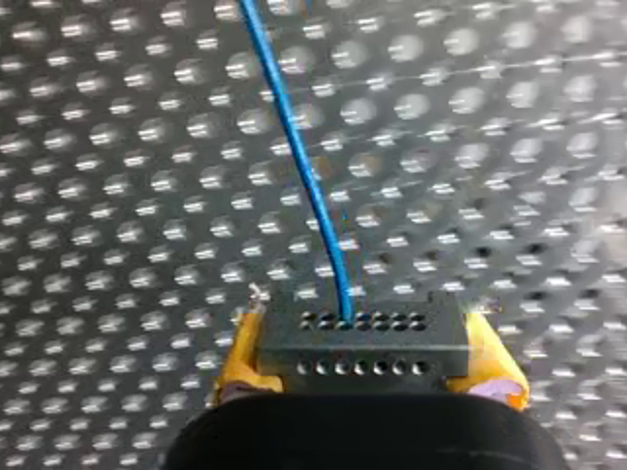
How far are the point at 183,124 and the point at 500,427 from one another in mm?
186

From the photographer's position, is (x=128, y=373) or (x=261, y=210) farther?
(x=128, y=373)

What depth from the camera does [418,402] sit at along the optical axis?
0.267 feet

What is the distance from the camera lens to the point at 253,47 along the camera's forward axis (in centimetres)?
22.0

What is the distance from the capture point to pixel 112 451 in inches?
11.23

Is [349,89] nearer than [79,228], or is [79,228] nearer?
[349,89]

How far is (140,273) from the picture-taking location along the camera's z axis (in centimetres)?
25.5

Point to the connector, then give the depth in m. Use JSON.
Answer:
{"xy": [363, 347], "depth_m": 0.112}

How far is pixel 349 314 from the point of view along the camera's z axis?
12.1cm

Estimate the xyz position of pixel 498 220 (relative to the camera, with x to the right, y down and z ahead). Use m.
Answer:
(0.071, -0.006, 0.222)

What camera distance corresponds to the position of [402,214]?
228mm

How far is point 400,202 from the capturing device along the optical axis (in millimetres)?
227

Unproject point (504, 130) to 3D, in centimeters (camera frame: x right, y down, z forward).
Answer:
(7.0, -3.8, 21.2)

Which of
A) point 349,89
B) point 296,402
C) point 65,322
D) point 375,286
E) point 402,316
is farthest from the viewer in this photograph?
point 65,322

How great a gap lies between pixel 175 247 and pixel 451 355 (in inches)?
6.38

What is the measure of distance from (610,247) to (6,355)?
0.867 feet

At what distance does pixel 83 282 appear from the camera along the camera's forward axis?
0.855 ft
